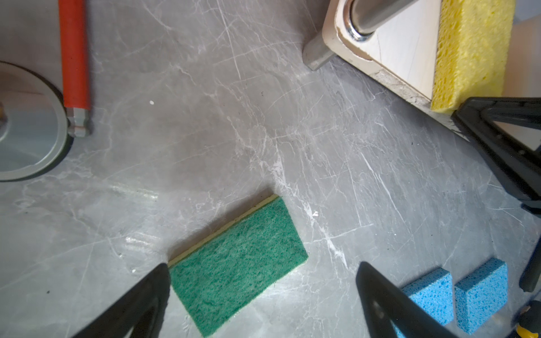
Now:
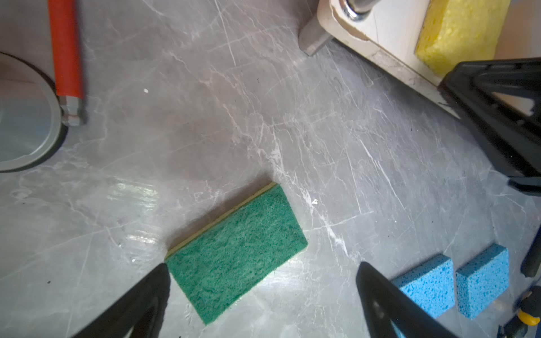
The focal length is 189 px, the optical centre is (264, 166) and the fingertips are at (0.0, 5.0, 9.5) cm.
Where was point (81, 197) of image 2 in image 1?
[83, 207]
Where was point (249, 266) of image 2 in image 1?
[249, 278]
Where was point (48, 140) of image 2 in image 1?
[53, 151]
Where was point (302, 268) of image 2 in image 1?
[301, 280]
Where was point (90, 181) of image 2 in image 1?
[93, 191]
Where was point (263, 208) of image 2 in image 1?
[264, 221]
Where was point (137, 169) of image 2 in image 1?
[140, 180]
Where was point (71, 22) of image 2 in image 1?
[81, 36]
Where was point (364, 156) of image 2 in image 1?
[365, 169]
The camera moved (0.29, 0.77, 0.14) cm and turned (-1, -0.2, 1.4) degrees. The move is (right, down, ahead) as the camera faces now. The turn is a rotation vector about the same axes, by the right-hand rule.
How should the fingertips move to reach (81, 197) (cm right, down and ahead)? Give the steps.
In image 1: (83, 207)
Lens distortion: small, but non-square pixels can throw off triangulation
Depth ≈ 14.4 cm
Right of the camera = (x − centre x) × depth / focal length = (81 − 264) × 14.4 / 189 = -13.9 cm
Down from the camera = (y − centre y) × depth / focal length = (197 − 166) × 14.4 / 189 = 2.4 cm
Offset = (right, down, depth) − fingertips = (-13.9, 2.4, 14.4) − (0.0, 5.0, 9.5) = (-13.9, -2.6, 4.9) cm
If I closed now, would that point be between the fingertips? no
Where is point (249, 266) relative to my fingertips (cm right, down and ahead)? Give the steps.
In image 1: (249, 278)
Lens distortion: small
Without the rotation = (249, 278) rotated by (1, 0.2, -1.4) degrees = (252, 274)
Disparity in y = 274 − 266 = 8 px, too small to triangulate
Depth ≈ 17.4 cm
Right of the camera ≈ -1.4 cm
Down from the camera ≈ 8.6 cm
Offset = (right, down, depth) − fingertips = (-1.4, 8.6, 17.4) − (0.0, 5.0, 9.5) = (-1.4, 3.6, 7.9) cm
If I closed now, would that point be between the fingertips? no
